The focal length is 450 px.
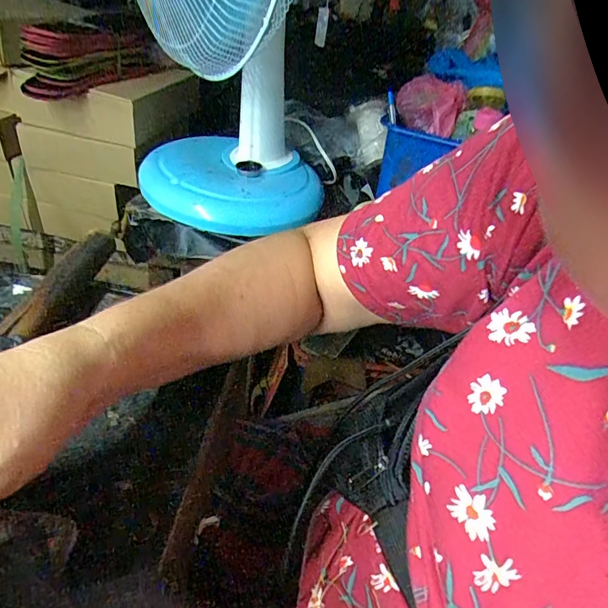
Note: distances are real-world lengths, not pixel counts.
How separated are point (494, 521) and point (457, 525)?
1.8cm

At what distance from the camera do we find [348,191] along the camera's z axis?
80.9 centimetres

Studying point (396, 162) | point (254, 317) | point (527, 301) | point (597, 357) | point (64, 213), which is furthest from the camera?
point (64, 213)

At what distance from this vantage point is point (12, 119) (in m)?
0.797

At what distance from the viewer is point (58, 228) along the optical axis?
0.907 m

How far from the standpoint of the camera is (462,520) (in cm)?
21.2

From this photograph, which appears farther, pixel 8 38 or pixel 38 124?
pixel 38 124

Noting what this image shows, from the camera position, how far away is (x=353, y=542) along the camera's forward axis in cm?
30.0

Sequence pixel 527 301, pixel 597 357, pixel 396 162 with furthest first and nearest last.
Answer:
pixel 396 162, pixel 527 301, pixel 597 357

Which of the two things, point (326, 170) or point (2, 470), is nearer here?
point (2, 470)

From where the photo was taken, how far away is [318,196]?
0.733 meters

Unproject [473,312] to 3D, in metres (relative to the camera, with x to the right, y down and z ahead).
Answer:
(0.106, 0.005, 0.283)

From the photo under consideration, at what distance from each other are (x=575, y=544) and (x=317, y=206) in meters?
0.606

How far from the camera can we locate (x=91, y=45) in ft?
2.283

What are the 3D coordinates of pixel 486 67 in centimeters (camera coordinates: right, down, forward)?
(31.9, -41.3, 79.0)

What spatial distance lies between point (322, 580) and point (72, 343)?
216 millimetres

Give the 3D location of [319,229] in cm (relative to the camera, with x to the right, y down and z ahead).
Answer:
(1.3, -6.0, 36.7)

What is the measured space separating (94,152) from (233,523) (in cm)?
69.0

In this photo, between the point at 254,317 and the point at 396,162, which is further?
the point at 396,162

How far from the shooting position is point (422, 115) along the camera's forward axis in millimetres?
683

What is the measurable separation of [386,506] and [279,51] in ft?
1.997

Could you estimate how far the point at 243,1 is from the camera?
43.5 cm

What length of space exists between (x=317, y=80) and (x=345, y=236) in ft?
4.636
